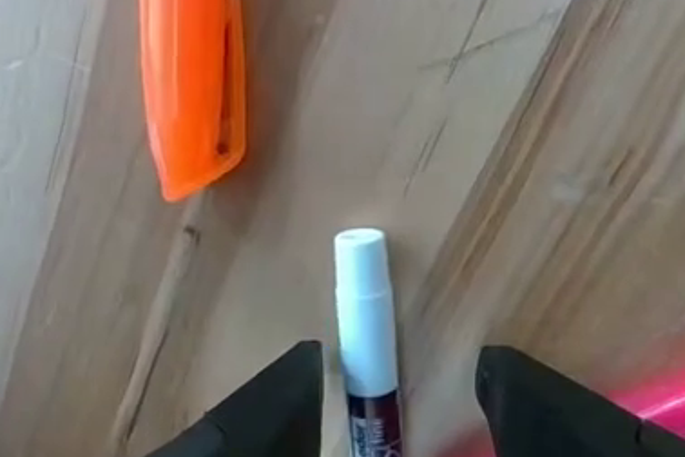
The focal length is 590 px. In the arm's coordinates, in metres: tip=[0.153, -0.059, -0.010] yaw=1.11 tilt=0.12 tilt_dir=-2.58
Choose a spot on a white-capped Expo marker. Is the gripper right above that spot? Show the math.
White-capped Expo marker: at (366, 367)
Spot straight below the gripper: (417, 375)
Offset right in the picture ≈ -0.008 m
Offset up in the picture ≈ 0.006 m
Picture right, in the arm's axes = (cos(yaw), sin(yaw)) = (cos(1.11), sin(1.11)) = (0.445, 0.896)
Picture up, in the arm's axes = (-sin(yaw), cos(yaw)) = (-0.896, 0.445)
Move = offset right * picture right + offset up * picture up = -0.008 * (0.445, 0.896) + 0.006 * (-0.896, 0.445) = (-0.009, -0.004) m
Goal = tip + move = (0.153, -0.059) + (-0.009, -0.004) = (0.144, -0.063) m
Distance to move = sqrt((-0.009)^2 + (-0.004)^2) = 0.010 m
Lined up (within 0.02 m)? 0.010 < 0.02, so yes
